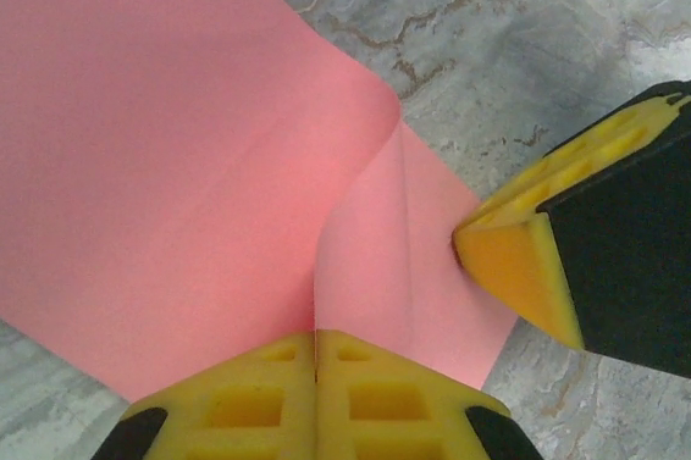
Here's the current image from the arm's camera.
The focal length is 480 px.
[request] What direction, left or right, puts the gripper in line with the paper near (131, 129)?
[reply] left
[request] Where does the paper near (131, 129) lie vertically with respect to the gripper's line of approach, according to the wrist camera?
[reply] 0.035 m up
[request] Distance the end effector must still advance to draw even with the paper near (131, 129)?
[reply] 0.035 m
